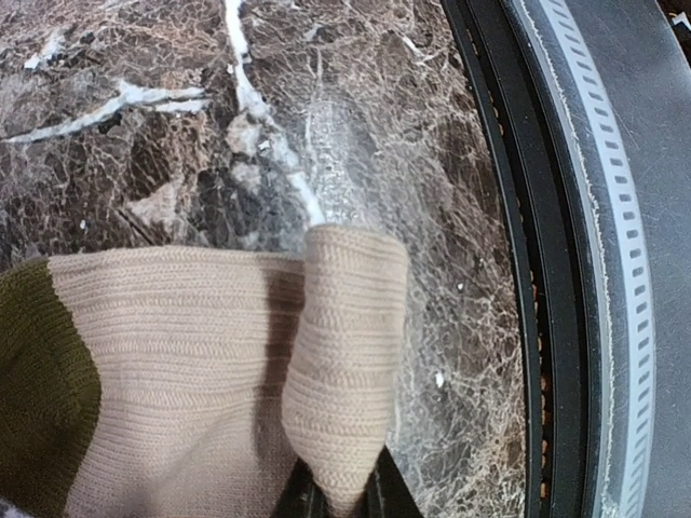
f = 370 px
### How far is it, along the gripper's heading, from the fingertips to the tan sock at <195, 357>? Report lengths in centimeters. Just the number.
0.5

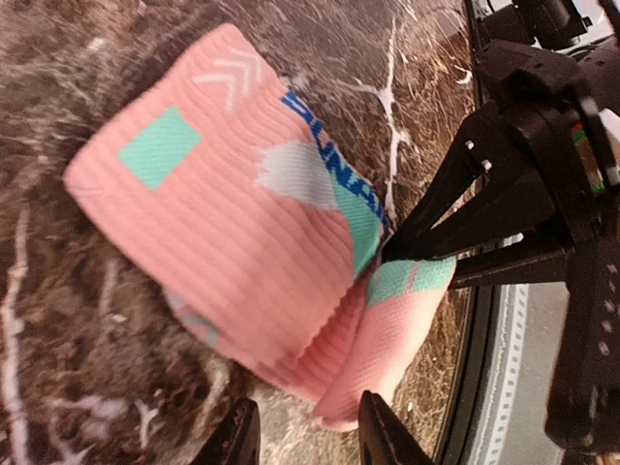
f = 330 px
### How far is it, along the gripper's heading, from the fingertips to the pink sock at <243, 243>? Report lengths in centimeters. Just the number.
3.3

